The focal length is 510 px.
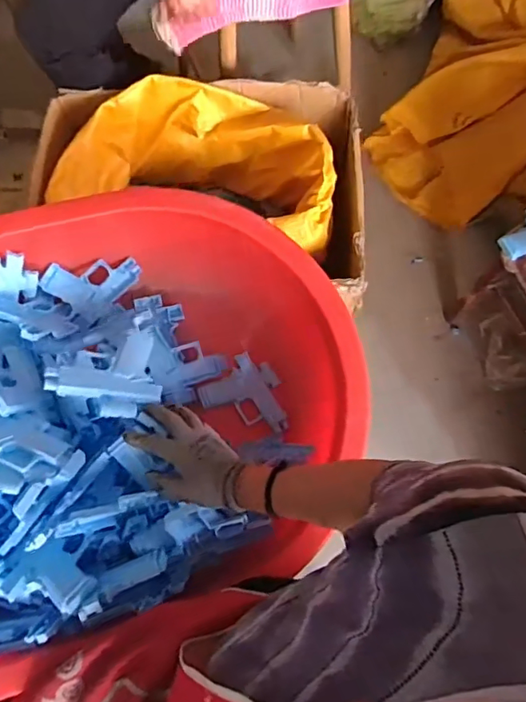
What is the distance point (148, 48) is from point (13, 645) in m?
1.321

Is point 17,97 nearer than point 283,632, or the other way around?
point 283,632

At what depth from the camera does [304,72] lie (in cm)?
140.4

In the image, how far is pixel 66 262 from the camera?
81.5cm

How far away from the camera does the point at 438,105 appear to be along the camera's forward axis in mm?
1438

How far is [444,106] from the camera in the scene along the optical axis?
1.433 metres

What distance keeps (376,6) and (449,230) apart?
630mm

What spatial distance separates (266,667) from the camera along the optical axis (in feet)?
1.040

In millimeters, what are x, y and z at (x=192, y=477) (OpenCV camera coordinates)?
(-87, 155, 626)

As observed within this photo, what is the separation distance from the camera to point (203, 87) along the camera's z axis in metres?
1.001

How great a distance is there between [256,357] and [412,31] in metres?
1.124

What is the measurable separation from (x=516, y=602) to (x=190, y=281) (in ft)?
2.279

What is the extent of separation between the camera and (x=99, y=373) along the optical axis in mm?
653

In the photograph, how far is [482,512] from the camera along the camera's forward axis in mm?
243

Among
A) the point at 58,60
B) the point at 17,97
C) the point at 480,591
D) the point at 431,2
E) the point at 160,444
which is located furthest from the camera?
the point at 431,2

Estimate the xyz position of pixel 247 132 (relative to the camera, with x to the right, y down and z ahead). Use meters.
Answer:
(-0.031, -0.439, 1.025)

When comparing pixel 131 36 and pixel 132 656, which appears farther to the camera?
pixel 131 36

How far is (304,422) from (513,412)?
0.599m

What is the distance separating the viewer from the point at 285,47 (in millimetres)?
1476

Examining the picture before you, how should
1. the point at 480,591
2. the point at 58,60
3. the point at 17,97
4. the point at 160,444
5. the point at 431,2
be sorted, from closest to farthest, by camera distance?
the point at 480,591
the point at 160,444
the point at 58,60
the point at 17,97
the point at 431,2

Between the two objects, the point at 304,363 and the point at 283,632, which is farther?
the point at 304,363

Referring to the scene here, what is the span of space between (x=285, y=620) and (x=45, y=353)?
1.894 ft

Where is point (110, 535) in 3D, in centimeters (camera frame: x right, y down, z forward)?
(-19.0, 23.0, 63.8)
